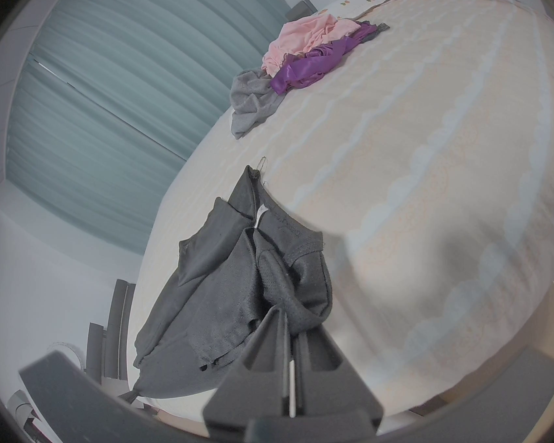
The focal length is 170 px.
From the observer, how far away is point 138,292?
0.64 meters

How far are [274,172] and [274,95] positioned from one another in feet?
0.88

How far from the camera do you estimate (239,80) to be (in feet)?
1.09

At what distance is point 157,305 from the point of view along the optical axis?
0.32m

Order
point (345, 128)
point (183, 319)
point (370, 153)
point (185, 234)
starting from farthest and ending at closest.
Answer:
point (185, 234) → point (183, 319) → point (345, 128) → point (370, 153)

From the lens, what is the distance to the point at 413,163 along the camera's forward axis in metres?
0.10

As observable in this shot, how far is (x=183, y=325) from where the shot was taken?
0.22 metres

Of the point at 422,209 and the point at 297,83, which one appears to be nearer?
the point at 422,209

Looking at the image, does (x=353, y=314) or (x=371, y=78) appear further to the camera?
(x=371, y=78)

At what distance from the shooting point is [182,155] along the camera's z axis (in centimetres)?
147.0

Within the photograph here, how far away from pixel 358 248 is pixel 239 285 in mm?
106

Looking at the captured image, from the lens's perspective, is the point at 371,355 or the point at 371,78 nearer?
the point at 371,355

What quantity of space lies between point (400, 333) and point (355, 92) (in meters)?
0.27

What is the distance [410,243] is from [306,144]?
16.8 cm

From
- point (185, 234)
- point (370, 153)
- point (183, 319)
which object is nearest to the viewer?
point (370, 153)

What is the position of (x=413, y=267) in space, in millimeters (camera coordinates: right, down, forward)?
(81, 28, 81)

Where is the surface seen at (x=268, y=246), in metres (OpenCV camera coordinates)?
(-0.007, 0.020, 0.136)

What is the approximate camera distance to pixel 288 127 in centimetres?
25.6

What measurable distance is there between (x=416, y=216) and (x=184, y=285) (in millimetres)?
305

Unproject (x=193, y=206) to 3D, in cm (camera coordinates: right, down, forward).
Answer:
(-22.7, -4.0, 43.1)

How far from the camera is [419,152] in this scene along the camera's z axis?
99 mm

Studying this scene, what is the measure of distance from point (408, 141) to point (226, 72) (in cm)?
164.7

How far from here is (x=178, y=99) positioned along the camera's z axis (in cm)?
114.0
